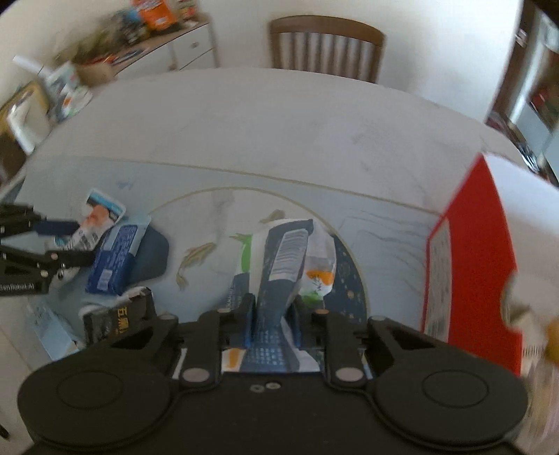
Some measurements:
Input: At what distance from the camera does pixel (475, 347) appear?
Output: 96 millimetres
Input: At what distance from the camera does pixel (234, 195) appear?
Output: 253 millimetres
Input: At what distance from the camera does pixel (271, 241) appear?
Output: 135 millimetres
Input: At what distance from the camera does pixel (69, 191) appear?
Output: 283 millimetres
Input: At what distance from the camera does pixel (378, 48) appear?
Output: 699 millimetres
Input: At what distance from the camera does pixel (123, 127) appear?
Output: 356 millimetres
